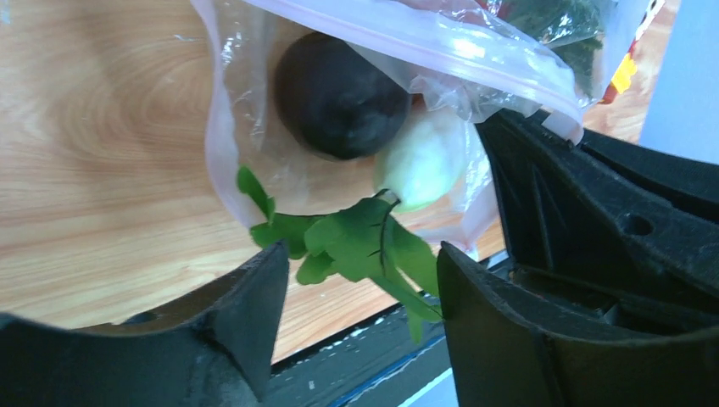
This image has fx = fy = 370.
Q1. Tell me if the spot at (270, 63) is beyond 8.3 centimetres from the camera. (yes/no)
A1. Yes.

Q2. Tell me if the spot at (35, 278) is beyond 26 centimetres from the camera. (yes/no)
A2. No.

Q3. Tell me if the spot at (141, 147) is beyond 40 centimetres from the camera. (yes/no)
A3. No.

